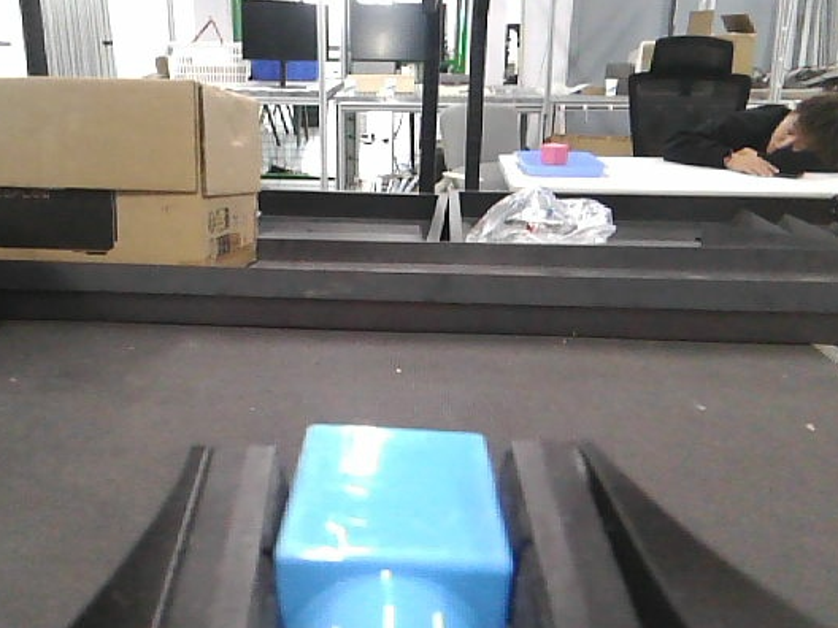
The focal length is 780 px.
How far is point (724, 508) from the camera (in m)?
0.602
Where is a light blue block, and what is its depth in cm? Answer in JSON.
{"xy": [391, 520], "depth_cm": 9.3}
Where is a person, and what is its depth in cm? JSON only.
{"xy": [772, 134], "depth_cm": 226.7}
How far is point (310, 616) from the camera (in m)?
0.085
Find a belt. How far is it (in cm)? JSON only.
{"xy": [72, 409], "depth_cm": 74.7}
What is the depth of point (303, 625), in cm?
8.5
